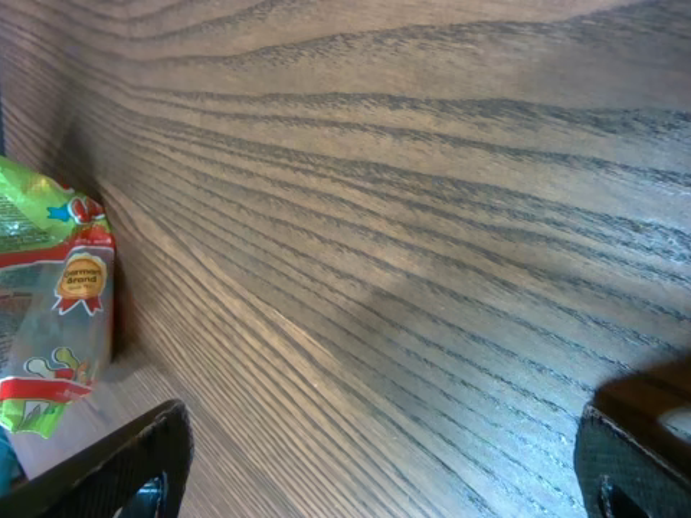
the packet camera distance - 21.7 centimeters
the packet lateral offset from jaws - 17.1 centimeters left
